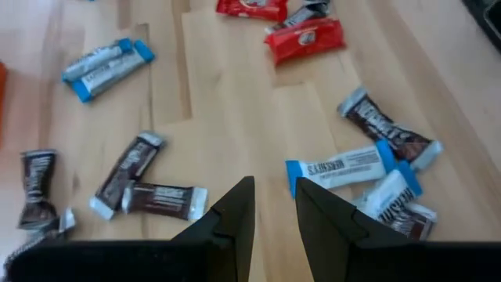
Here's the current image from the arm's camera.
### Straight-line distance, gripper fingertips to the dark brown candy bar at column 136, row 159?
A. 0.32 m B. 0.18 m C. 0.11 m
B

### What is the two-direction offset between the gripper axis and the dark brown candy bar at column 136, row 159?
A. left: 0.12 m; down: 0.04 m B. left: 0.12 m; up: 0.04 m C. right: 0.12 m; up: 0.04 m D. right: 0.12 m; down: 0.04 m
A

